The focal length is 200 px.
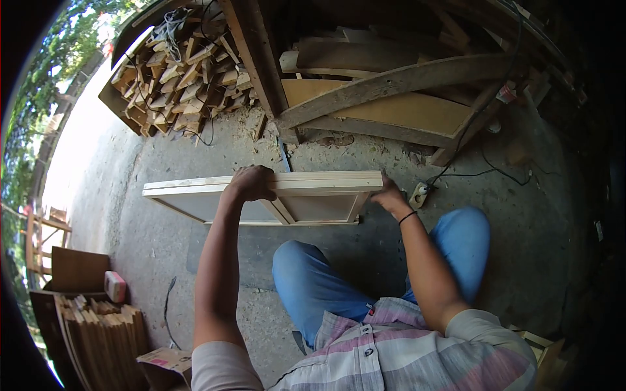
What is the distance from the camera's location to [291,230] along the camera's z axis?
80.8 centimetres

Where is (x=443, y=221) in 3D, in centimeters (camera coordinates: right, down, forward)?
(30.4, 5.3, 40.1)

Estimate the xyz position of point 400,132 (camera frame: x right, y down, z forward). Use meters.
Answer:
(0.327, -0.248, 0.679)

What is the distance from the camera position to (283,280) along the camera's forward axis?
1.713 feet

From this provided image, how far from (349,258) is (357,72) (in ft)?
2.177

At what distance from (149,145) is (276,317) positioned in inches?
52.66

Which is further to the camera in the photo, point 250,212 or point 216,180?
point 250,212

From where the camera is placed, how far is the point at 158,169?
38.28 inches

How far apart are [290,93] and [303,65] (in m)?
0.108

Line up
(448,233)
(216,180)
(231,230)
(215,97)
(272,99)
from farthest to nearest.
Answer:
(215,97), (272,99), (216,180), (448,233), (231,230)

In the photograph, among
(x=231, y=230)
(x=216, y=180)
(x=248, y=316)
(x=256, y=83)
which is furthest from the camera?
(x=248, y=316)

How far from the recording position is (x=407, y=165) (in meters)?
0.854

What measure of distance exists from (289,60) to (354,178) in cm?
50.2

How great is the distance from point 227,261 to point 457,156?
107.6cm

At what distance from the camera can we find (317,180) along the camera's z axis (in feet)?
1.424

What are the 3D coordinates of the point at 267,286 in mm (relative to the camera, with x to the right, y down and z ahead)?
(-183, 355, 753)

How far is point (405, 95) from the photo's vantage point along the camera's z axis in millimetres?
508

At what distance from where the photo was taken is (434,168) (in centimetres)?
83.4

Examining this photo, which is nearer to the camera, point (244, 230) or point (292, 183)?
point (292, 183)

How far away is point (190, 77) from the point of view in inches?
24.69

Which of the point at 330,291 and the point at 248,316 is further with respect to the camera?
the point at 248,316

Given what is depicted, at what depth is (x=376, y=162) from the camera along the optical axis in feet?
2.854

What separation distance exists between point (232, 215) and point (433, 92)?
60.9 centimetres
